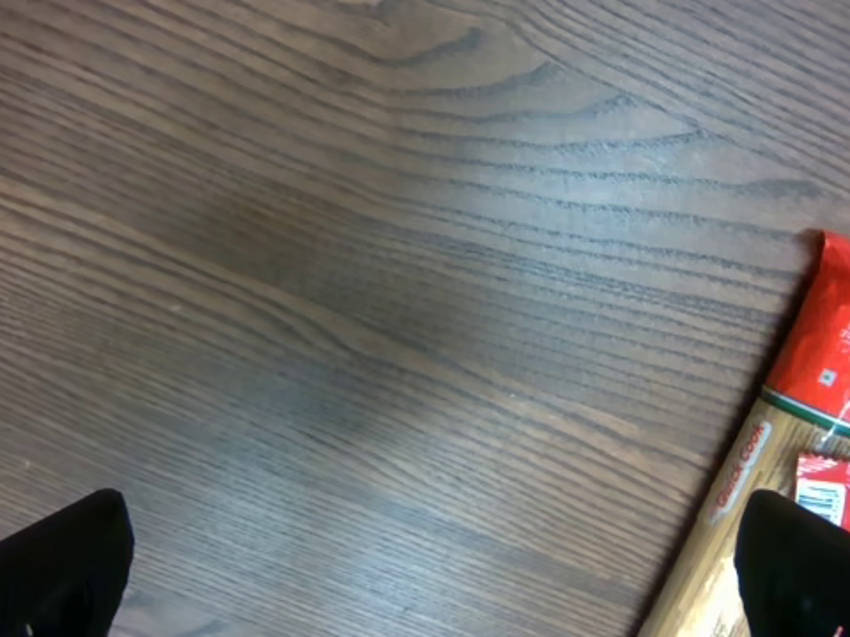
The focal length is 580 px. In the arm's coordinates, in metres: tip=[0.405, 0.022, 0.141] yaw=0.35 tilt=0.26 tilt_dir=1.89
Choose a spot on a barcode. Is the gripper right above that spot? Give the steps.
Barcode: pixel (819, 494)
Going straight down, the gripper lands at: (420, 332)
Error right in the picture ≈ 0.149 m
Error up in the picture ≈ -0.053 m
Picture right, in the arm's axes = (cos(yaw), sin(yaw)) = (cos(0.35), sin(0.35)) = (0.939, 0.343)
Picture up, in the arm's axes = (-sin(yaw), cos(yaw)) = (-0.343, 0.939)
Move = error right * picture right + error up * picture up = 0.149 * (0.939, 0.343) + (-0.053) * (-0.343, 0.939) = (0.158, 0.001) m
Target = tip + move = (0.405, 0.022) + (0.158, 0.001) = (0.563, 0.023) m
Distance to move = sqrt(0.158^2 + 0.001^2) = 0.158 m
Lined up (within 0.02 m)? 0.158 >= 0.02, so no
